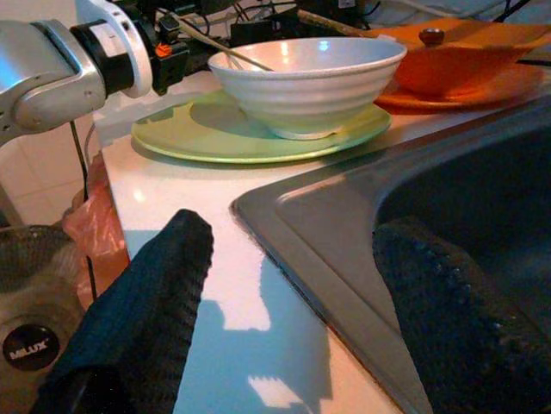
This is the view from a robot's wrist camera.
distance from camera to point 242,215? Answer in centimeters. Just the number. 21.6
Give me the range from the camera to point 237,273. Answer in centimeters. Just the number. 18.4
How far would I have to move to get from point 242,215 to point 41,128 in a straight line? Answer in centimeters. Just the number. 14.6
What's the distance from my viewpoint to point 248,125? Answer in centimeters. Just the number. 33.3
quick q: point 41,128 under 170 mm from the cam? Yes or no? no
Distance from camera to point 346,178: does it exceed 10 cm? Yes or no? yes
